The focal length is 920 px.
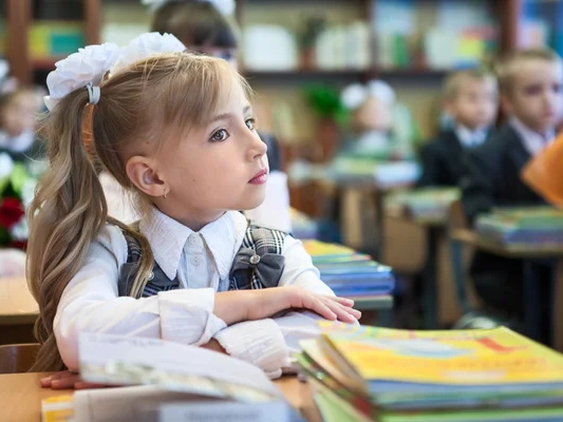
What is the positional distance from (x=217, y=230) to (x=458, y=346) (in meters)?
0.61

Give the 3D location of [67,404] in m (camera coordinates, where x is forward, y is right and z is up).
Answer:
(1.06, -0.25, -0.22)

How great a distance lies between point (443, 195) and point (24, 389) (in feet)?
12.0

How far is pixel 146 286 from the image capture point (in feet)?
4.66

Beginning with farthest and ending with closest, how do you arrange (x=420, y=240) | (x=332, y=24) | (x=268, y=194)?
(x=332, y=24)
(x=420, y=240)
(x=268, y=194)

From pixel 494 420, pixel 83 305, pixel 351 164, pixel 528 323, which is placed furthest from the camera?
pixel 351 164

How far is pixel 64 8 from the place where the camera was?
21.8 feet

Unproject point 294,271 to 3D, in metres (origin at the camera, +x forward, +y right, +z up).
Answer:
(1.46, 0.02, -0.10)

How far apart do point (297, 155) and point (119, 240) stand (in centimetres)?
583

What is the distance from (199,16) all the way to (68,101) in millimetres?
1138

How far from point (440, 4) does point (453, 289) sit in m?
3.72

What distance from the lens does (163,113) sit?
145 centimetres

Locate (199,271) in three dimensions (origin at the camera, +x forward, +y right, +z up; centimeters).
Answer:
(147, -13, -10)

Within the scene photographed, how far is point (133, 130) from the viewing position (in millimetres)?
1484

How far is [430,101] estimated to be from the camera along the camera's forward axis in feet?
24.8

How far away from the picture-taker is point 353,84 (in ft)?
24.2

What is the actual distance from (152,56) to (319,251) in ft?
2.03

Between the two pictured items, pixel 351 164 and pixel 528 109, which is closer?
pixel 528 109

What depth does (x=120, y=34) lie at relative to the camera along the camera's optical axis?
22.3ft

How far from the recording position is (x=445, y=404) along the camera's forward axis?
83 cm

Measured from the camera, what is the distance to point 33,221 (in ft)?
4.78

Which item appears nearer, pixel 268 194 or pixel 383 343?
pixel 383 343

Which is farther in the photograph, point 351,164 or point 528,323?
point 351,164
